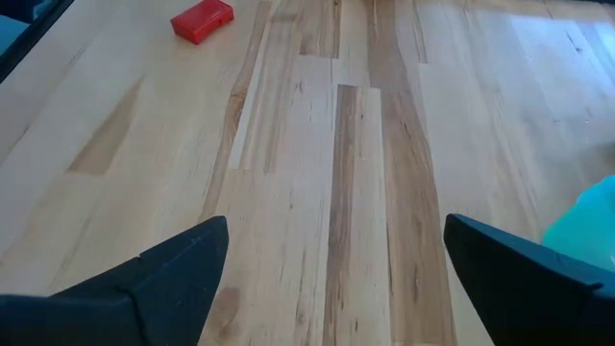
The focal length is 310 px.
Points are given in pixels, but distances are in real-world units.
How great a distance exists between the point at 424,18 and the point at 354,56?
4.93 inches

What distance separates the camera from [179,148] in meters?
0.27

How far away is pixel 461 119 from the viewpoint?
0.30m

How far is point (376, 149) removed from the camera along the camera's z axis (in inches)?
10.96

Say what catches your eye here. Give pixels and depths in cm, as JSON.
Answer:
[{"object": "red block", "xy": [201, 19], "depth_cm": 33.4}]

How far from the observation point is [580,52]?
375 millimetres

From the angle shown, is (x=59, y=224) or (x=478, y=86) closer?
(x=59, y=224)

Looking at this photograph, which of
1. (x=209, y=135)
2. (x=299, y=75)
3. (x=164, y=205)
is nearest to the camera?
(x=164, y=205)

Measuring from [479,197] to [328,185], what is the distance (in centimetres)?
12.7

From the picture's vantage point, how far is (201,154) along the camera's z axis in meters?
0.26

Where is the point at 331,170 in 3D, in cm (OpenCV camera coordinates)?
(1.4, -0.2, 26.4)

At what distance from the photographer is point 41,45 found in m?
0.32

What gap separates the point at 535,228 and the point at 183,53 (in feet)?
1.21

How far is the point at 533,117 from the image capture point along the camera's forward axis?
312 millimetres

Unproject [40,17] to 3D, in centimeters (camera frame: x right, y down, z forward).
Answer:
(-30.1, -17.1, 34.0)

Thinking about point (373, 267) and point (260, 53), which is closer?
point (373, 267)

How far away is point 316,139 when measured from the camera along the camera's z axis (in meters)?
0.28

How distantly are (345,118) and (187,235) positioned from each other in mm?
229
